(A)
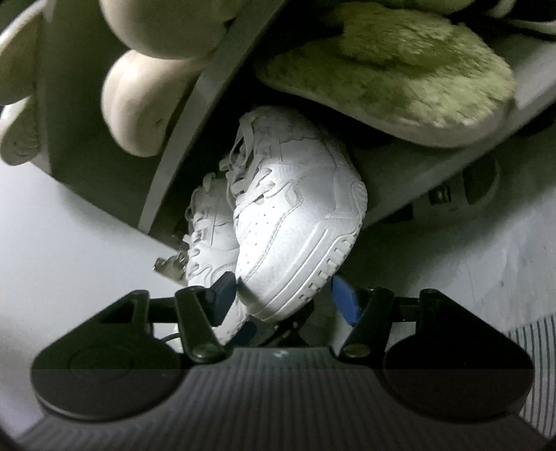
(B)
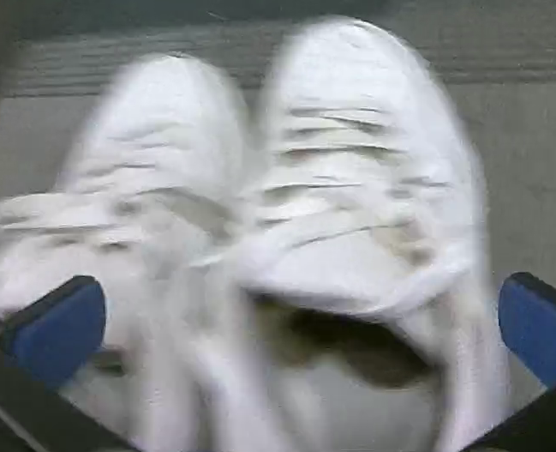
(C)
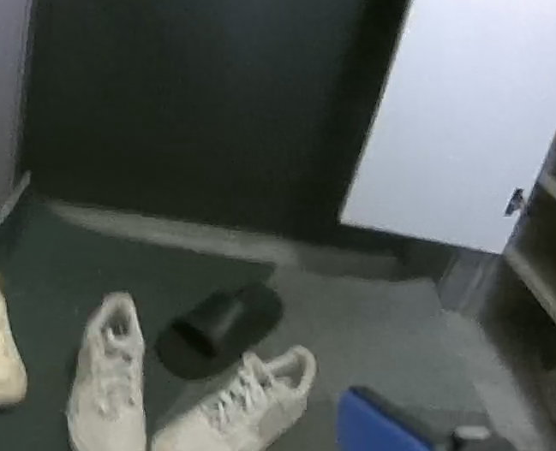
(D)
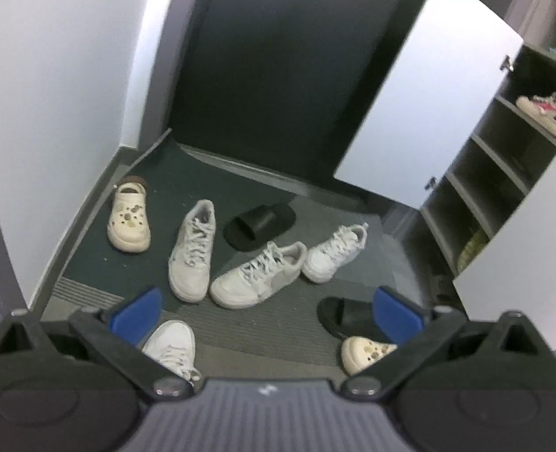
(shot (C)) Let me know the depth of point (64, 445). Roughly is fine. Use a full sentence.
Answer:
Point (64, 445) has a depth from the camera of 76 centimeters.
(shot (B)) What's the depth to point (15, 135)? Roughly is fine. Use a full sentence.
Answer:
The photo places point (15, 135) at a depth of 43 centimeters.
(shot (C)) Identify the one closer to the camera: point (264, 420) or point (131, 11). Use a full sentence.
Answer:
Between point (131, 11) and point (264, 420), the nearer to the camera turns out to be point (264, 420).
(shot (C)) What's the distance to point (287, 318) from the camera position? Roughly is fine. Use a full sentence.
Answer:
From the lens, point (287, 318) is about 115 centimeters away.
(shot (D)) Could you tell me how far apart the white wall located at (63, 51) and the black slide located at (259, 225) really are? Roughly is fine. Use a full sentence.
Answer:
The black slide located at (259, 225) lies at a distance from the white wall located at (63, 51) of about 68 centimeters.
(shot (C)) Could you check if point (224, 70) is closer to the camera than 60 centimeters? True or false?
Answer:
false
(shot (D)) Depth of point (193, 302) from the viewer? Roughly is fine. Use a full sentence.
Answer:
The depth of point (193, 302) is 72 centimeters.
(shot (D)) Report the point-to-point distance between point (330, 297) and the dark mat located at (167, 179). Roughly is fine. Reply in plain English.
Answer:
Straight-line distance, point (330, 297) to the dark mat located at (167, 179): 61 centimeters.
